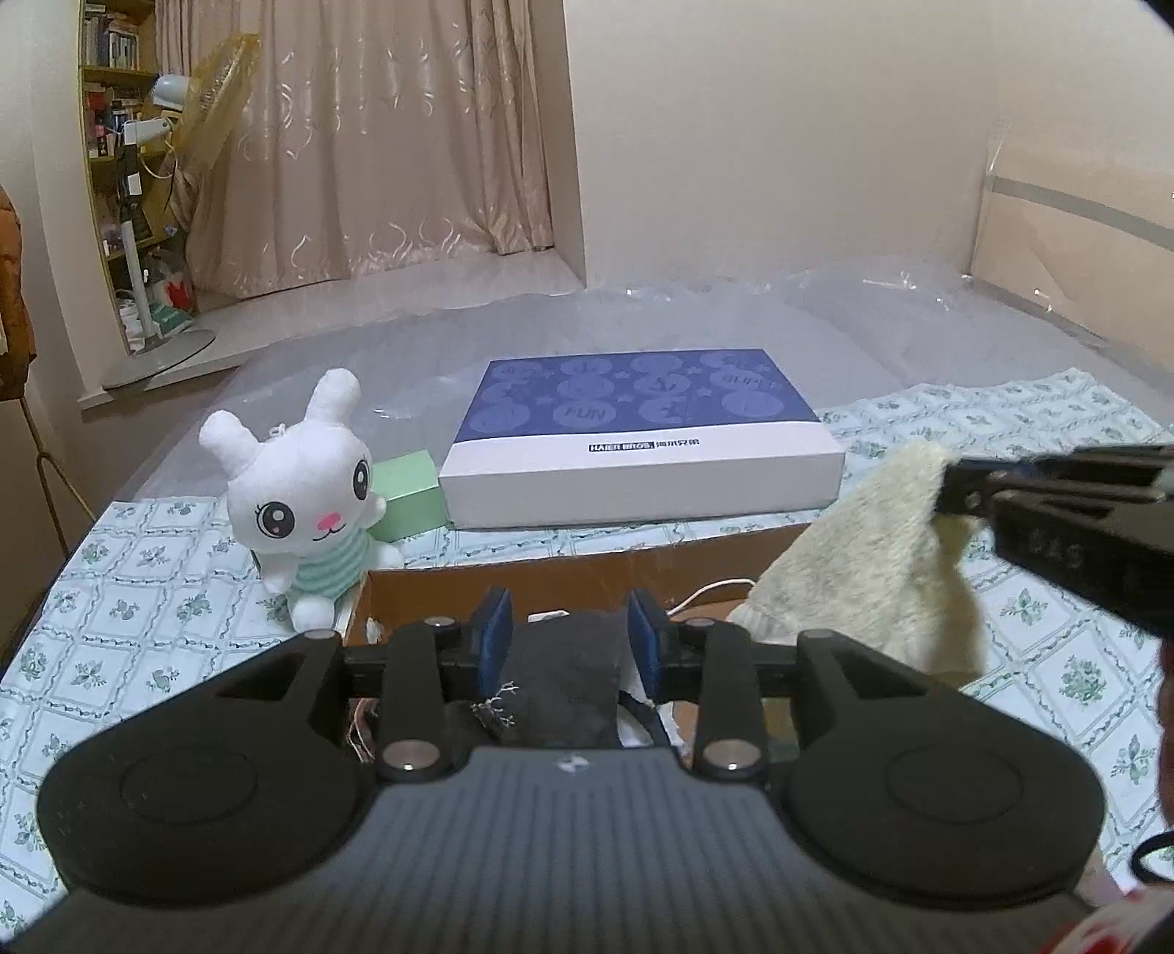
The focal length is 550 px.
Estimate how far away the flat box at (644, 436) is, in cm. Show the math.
True size ≈ 35.1 cm
Opposite edges: (452, 445), (828, 429)
Size in the image = sqrt((828 - 452)^2 + (445 - 429)^2) = 376 px
Distance = focal length * true size / size in the image = 550 * 35.1 / 376 = 51.3 cm
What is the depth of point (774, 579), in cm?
23.0
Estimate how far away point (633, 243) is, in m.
1.169
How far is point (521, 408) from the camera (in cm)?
55.5
